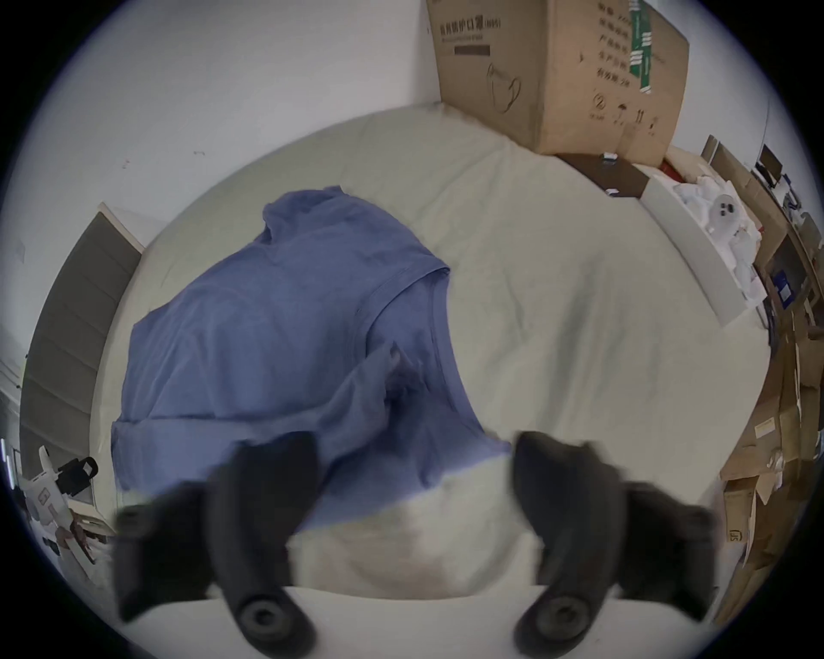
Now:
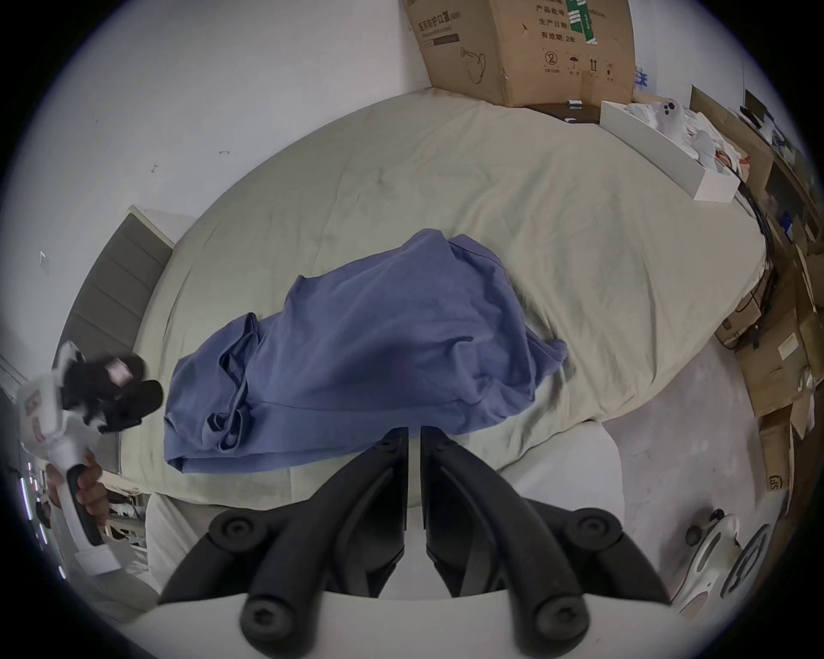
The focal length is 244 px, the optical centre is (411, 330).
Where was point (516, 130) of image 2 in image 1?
[552, 205]
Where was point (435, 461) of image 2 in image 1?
on the gripper
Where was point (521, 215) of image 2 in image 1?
[554, 396]
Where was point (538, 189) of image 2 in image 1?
[579, 343]
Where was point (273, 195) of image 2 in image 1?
[238, 238]
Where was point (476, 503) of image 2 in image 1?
on the gripper
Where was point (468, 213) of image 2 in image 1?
[489, 383]
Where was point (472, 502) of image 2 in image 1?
on the gripper
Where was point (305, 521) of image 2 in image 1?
on the gripper
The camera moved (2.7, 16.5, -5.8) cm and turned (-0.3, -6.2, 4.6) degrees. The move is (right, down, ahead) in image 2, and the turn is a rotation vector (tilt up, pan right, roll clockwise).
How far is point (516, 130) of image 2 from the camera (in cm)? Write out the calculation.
In image 1: (552, 205)
Lens distortion: too large to triangulate
Depth by eye ≈ 32.0 cm
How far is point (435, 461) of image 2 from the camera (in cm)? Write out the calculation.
In image 1: it moves with the camera, so can't triangulate
Depth by eye ≈ 7.8 cm
